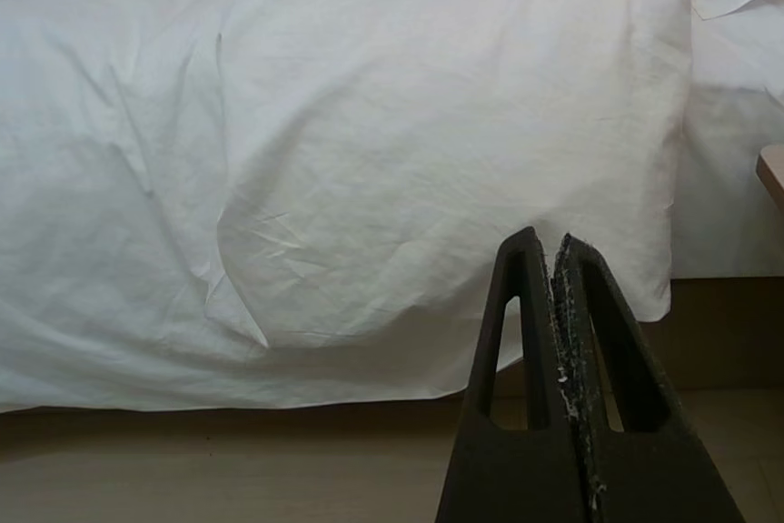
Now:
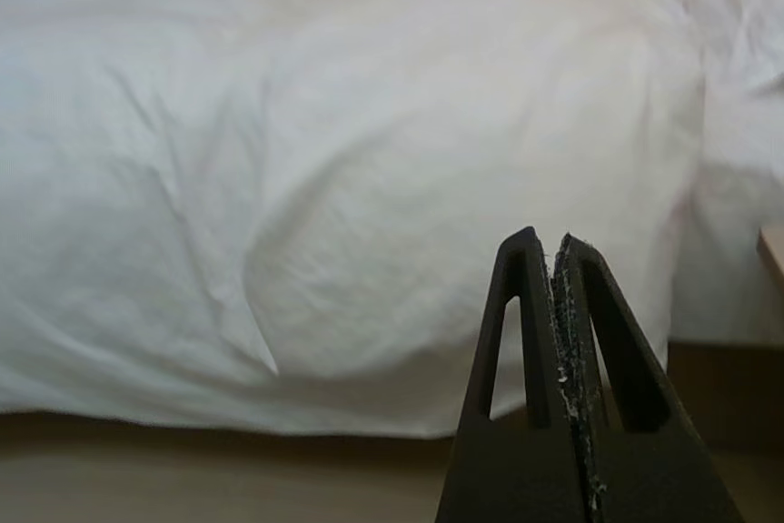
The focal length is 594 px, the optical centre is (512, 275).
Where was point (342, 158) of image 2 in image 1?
[307, 113]
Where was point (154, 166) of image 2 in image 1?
[117, 143]
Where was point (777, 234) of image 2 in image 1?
[778, 157]
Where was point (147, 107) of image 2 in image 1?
[101, 81]
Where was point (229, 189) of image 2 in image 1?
[197, 160]
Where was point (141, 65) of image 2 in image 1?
[89, 36]
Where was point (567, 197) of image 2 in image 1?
[550, 132]
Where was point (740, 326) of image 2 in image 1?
[745, 258]
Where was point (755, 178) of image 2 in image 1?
[751, 97]
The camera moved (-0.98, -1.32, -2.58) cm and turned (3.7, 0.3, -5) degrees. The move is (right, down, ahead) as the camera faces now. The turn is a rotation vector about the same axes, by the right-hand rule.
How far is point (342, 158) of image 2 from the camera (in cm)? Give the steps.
Same point in image 1: (307, 113)
Lens distortion: small
Without the rotation = (307, 113) rotated by (-3.7, -0.3, 5) degrees = (320, 136)
Parallax in x = 320 - 342 = -22 px
Pixels from centre = 320 - 512 = -192 px
Depth = (focal length × move right - pixels from centre × move ahead) / parallax = (594 × (-0.98) - (-192) × (-2.58)) / (-22) = (-582.12 - 495.36) / (-22) = -1077.48 / (-22) = 49.0 cm
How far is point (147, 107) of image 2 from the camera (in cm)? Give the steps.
Same point in image 1: (101, 81)
Lens distortion: small
Without the rotation = (101, 81) rotated by (-3.7, -0.3, 5) degrees = (121, 88)
Parallax in x = 121 - 147 = -26 px
Pixels from centre = 121 - 512 = -391 px
Depth = (focal length × move right - pixels from centre × move ahead) / parallax = (594 × (-0.98) - (-391) × (-2.58)) / (-26) = (-582.12 - 1008.78) / (-26) = -1590.9 / (-26) = 61.2 cm
